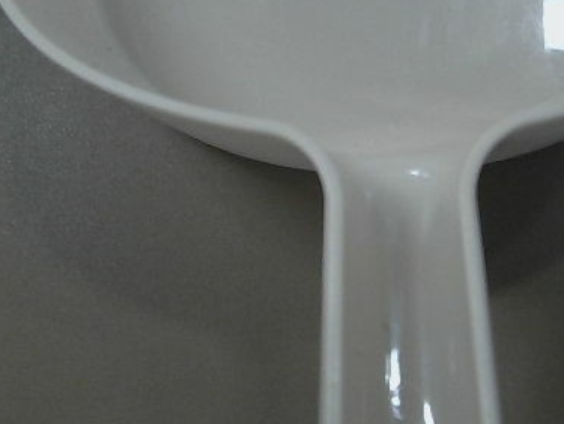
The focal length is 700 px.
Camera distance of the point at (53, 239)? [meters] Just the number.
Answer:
0.214
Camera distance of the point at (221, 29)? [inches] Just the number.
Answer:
8.6
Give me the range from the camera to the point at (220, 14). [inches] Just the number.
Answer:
8.6
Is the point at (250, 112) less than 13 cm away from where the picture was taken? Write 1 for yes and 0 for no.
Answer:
0
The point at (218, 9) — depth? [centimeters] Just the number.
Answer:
22.0
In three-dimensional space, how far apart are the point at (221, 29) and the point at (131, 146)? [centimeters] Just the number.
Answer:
4.5
